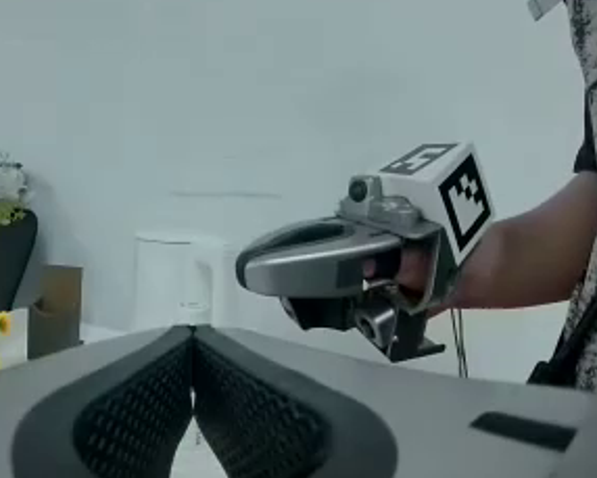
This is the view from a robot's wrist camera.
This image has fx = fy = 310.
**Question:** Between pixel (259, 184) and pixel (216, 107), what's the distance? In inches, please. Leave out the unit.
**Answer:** 9.4

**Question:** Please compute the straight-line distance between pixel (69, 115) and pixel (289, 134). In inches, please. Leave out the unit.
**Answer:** 27.5

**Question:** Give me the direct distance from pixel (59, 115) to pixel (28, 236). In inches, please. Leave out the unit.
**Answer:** 16.5

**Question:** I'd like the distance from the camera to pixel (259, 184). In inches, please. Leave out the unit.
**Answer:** 31.2

